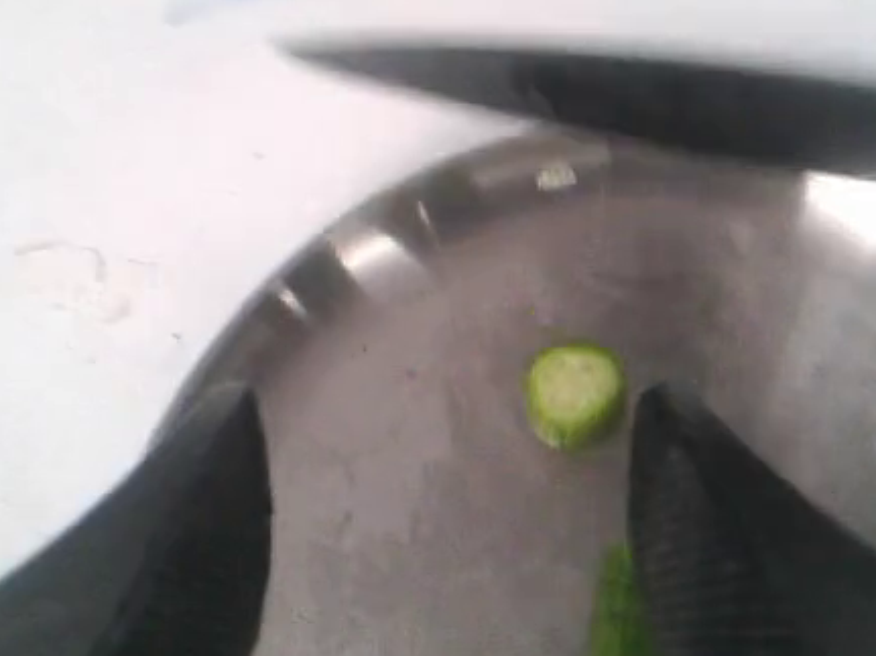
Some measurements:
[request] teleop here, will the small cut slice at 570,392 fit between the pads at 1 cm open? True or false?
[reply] False
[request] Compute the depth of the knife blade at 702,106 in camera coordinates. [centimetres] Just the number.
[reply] 28.2
